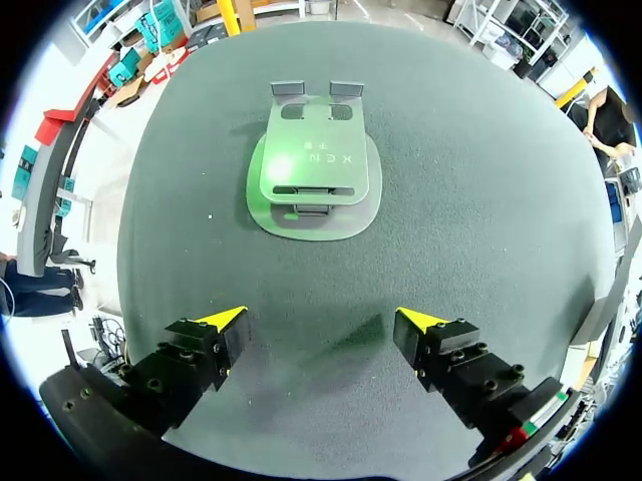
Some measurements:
In this image, the depth of the spot at pixel (228, 289) is roughly 11.6 centimetres.
The direct distance between the spot at pixel (396, 307) and the spot at pixel (292, 130) works out to 12.0 centimetres.
The range from the camera to the spot at pixel (372, 340) is 11.2 centimetres.
The vector from the spot at pixel (190, 151) to the spot at pixel (208, 190) has a length of 4.3 centimetres.
As the crow flies, the spot at pixel (186, 223) to the spot at pixel (372, 340) is 14.1 centimetres.
The depth of the spot at pixel (190, 151) is 13.0 centimetres.
